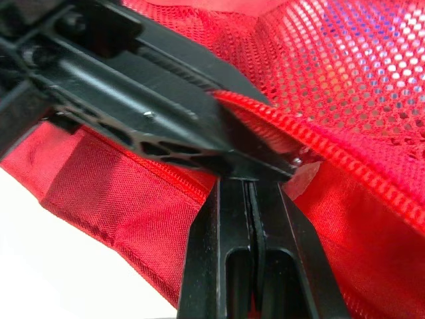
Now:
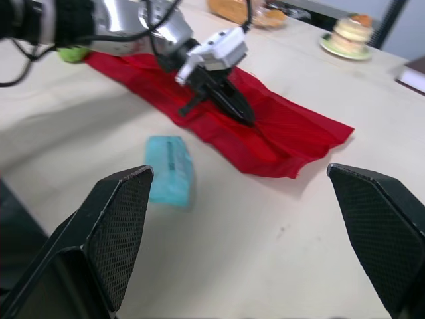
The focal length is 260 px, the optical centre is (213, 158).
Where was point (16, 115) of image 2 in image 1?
out of view
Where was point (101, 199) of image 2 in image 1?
on the gripper
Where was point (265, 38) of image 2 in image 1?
out of view
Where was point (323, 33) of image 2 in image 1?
out of view
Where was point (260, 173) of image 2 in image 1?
out of view
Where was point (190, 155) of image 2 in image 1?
out of view
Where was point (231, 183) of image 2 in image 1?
out of view
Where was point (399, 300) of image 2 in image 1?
on the gripper
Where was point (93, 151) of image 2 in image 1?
out of view
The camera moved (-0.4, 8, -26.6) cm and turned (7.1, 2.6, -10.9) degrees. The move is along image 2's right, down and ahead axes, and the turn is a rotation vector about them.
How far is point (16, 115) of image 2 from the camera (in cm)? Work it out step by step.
In image 1: out of view, so can't triangulate
Depth by eye ≈ 34.8 cm
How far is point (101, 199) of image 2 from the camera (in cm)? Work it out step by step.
In image 1: it moves with the camera, so can't triangulate
Depth by eye ≈ 6.8 cm
